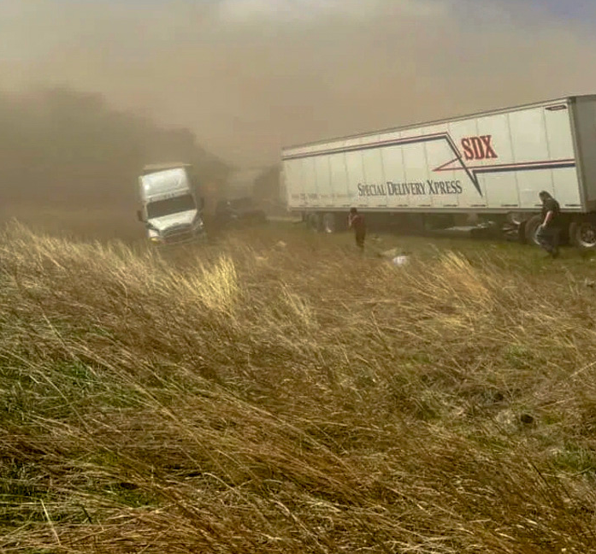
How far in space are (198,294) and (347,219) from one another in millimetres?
18633

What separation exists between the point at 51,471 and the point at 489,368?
11.7 ft

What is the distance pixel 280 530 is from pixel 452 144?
1707 cm

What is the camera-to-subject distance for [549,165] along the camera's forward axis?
1539cm

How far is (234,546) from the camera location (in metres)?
2.45

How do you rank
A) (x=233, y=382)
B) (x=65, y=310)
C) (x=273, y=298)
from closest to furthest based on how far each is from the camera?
1. (x=233, y=382)
2. (x=65, y=310)
3. (x=273, y=298)

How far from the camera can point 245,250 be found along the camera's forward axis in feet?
55.1

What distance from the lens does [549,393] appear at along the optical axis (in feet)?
15.6

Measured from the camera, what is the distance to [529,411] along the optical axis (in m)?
4.60

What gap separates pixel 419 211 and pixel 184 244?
780 cm

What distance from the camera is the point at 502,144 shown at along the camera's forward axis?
16596 millimetres

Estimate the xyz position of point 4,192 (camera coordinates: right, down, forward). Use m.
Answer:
(-19.10, -5.48, 41.86)

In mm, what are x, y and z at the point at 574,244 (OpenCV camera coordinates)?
(6661, -794, 15637)

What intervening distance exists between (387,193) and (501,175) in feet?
17.6

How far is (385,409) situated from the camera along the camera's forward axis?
439 cm

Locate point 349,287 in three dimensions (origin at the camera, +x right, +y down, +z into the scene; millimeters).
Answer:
(765, 160, 9640)

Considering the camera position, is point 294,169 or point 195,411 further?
point 294,169

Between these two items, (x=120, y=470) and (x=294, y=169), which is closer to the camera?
(x=120, y=470)

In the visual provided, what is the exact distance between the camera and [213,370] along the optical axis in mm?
4984

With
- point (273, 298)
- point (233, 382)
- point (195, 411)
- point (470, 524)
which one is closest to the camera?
point (470, 524)

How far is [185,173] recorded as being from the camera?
23584 mm

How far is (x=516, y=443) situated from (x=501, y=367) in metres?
2.00
